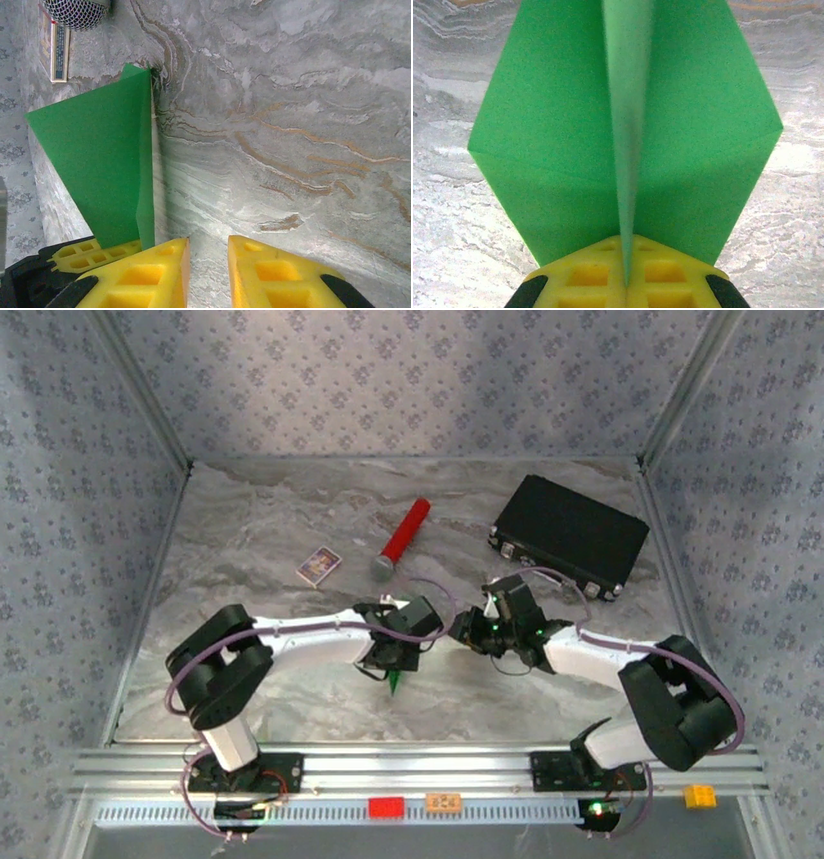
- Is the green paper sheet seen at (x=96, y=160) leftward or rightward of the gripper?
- Left.
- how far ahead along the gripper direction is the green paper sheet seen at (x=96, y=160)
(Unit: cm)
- About 7.5 cm.
